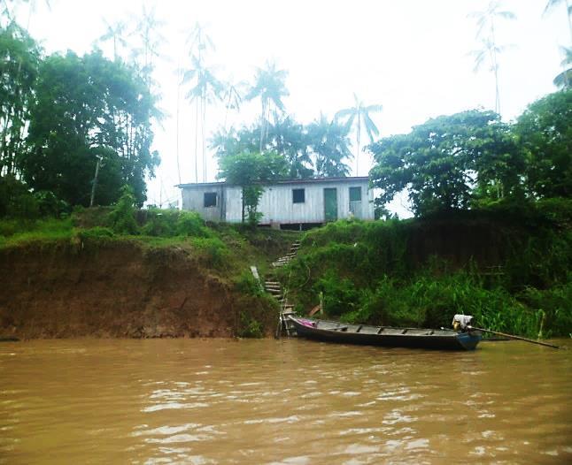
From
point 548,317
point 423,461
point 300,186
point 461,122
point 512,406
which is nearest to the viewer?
point 423,461

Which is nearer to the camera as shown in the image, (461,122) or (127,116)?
(461,122)

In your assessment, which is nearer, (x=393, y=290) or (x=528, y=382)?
(x=528, y=382)

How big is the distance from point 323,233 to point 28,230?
12.3 m

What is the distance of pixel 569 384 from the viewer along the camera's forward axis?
582 centimetres

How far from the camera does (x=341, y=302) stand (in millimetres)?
15055

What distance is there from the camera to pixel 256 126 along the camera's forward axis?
130ft

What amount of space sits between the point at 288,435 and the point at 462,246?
1526 centimetres

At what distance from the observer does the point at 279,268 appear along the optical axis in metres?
17.7

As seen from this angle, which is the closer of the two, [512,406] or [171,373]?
[512,406]

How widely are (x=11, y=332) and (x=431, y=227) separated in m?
16.0

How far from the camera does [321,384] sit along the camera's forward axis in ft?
20.2

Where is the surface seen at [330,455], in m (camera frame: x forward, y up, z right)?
(3.33, -1.76, 0.35)

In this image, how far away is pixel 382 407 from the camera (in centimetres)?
477

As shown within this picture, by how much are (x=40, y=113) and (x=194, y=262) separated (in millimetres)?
13731

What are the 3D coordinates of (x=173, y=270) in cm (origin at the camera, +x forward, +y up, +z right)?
(1534, -137, -410)

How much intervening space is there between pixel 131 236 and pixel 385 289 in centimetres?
966

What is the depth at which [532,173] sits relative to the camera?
1844 cm

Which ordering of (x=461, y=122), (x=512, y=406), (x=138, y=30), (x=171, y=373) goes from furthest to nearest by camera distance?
(x=138, y=30) → (x=461, y=122) → (x=171, y=373) → (x=512, y=406)

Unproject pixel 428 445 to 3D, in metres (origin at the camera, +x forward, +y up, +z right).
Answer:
(3.52, -1.78, 1.18)

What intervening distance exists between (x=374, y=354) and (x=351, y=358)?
35.9 inches

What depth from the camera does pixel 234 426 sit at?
4121 mm

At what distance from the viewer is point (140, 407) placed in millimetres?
4848
